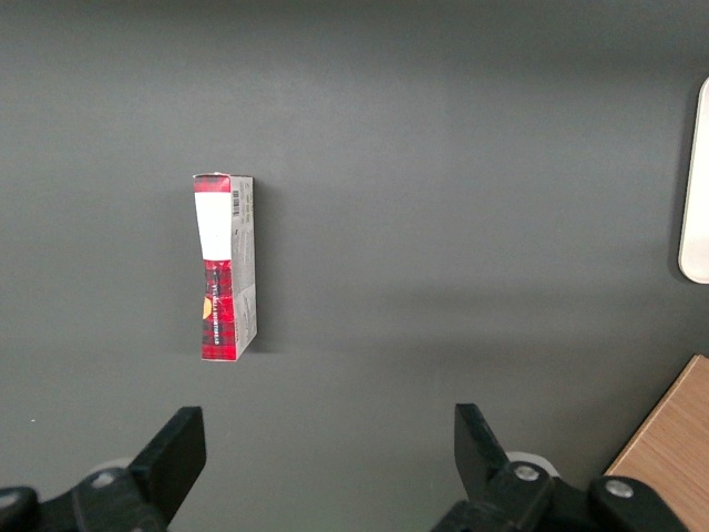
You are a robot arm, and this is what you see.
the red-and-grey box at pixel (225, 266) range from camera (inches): 17.9
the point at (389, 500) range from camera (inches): 24.2
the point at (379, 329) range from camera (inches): 22.2
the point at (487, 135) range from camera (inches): 20.1
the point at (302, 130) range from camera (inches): 20.1
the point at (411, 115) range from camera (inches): 20.0
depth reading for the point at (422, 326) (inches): 22.1
